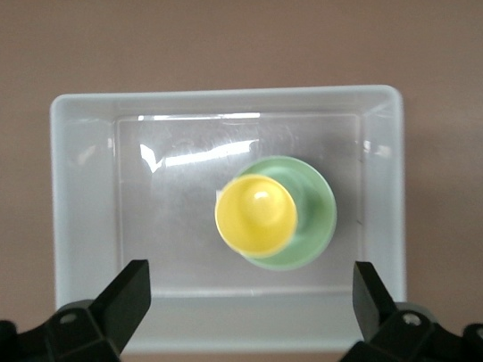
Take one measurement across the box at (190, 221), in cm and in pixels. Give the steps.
True span ≈ 32.2 cm
Endpoints: (52, 225), (403, 216)
Span in pixels = √((403 - 52)² + (225 - 216)²) = 351 px
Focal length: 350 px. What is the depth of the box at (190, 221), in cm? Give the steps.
Distance = focal length × true span / span in pixels = 350 × 32.2 / 351 = 32.1 cm
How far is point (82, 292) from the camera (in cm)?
35.6
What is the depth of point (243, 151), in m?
0.413
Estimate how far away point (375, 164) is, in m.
0.381
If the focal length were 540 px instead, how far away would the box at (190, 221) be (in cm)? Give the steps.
Distance = focal length × true span / span in pixels = 540 × 32.2 / 351 = 49.5 cm
